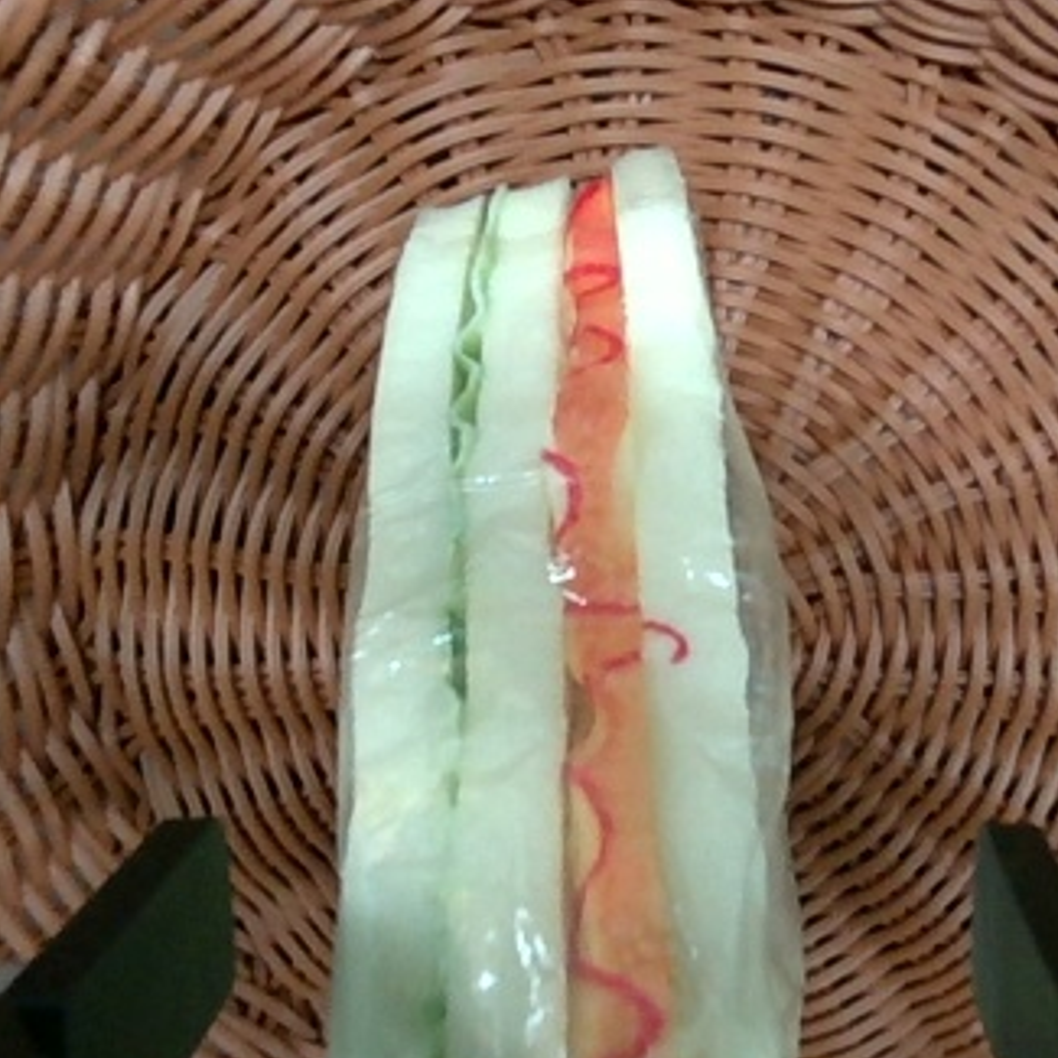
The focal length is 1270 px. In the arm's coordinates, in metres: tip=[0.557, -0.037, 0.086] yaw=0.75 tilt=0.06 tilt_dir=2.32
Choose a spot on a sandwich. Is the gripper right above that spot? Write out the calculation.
Sandwich: at (568, 717)
Where the gripper would land: (611, 844)
Error right in the picture ≈ -0.004 m
Error up in the picture ≈ 0.023 m
Picture right, in the arm's axes = (cos(yaw), sin(yaw)) = (cos(0.75), sin(0.75)) = (0.732, 0.682)
Picture up, in the arm's axes = (-sin(yaw), cos(yaw)) = (-0.682, 0.732)
Move = error right * picture right + error up * picture up = -0.004 * (0.732, 0.682) + 0.023 * (-0.682, 0.732) = (-0.019, 0.014) m
Target = tip + move = (0.557, -0.037) + (-0.019, 0.014) = (0.538, -0.023) m
Distance to move = sqrt((-0.019)^2 + 0.014^2) = 0.024 m
Lined up (within 0.02 m)? 0.024 >= 0.02, so no
